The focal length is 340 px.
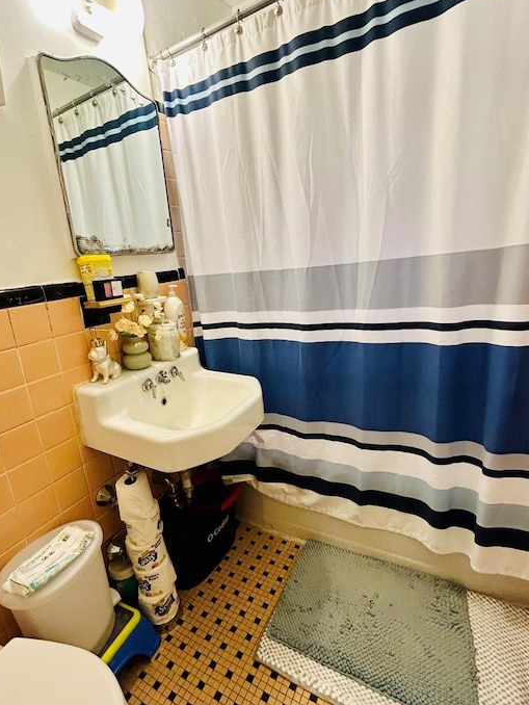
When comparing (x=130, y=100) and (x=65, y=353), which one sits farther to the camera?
(x=130, y=100)

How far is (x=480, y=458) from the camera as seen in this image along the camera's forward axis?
1138 mm

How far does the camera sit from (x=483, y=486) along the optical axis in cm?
112

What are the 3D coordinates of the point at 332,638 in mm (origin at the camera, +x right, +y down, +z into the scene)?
(219, 961, 1182)

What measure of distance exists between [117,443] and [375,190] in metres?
1.07

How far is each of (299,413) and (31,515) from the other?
0.94 meters

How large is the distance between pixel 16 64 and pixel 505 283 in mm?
1427

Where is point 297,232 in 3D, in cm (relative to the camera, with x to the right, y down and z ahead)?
(11, -41, 119)

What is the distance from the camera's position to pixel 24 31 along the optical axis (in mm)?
863

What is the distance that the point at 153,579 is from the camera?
1.13 meters

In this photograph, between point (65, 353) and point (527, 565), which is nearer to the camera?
point (65, 353)

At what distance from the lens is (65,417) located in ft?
3.29

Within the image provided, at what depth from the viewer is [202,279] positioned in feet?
4.65

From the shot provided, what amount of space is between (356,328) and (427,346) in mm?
220

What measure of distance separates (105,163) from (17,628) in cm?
143

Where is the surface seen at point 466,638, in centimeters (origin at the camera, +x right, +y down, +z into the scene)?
(64, 92, 117)

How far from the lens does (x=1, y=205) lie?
83 cm

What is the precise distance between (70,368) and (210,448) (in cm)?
50

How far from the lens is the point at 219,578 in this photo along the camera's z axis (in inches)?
55.6

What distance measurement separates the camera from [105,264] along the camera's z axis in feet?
3.43

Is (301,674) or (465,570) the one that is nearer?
(301,674)
